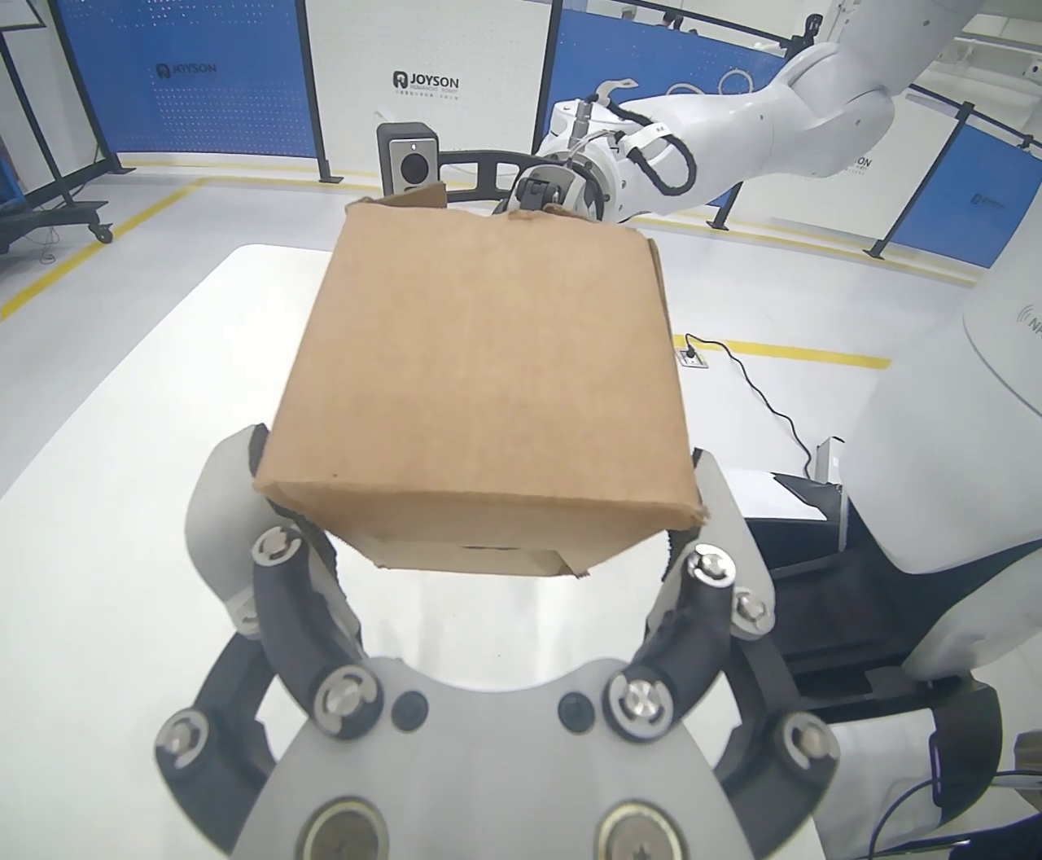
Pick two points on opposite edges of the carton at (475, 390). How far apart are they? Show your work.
True span ≈ 8.6 cm
Opposite edges: (287, 380), (682, 402)
Apparent span = √((682 − 287)² + (402 − 380)²) = 396 px
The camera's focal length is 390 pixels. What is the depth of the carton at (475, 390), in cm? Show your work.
Distance from the camera = focal length × true span / apparent span = 390 × 8.6 / 396 = 8.5 cm
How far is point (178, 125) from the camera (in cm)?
236.9
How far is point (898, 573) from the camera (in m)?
0.516
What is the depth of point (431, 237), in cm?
10.4
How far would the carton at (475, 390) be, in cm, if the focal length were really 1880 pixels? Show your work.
Distance from the camera = focal length × true span / apparent span = 1880 × 8.6 / 396 = 40.8 cm
